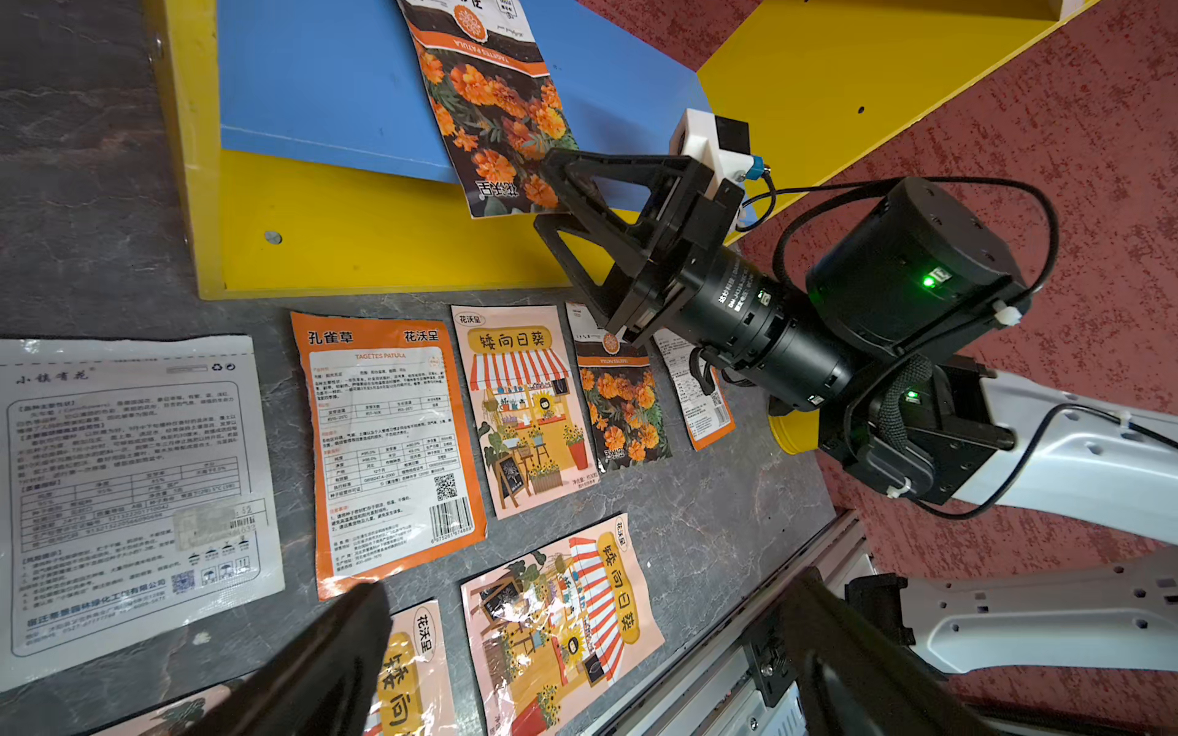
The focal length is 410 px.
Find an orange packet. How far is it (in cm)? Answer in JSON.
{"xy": [399, 497], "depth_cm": 28.5}
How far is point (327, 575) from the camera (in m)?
0.25
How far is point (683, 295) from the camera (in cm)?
20.8
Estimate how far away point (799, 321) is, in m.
0.23
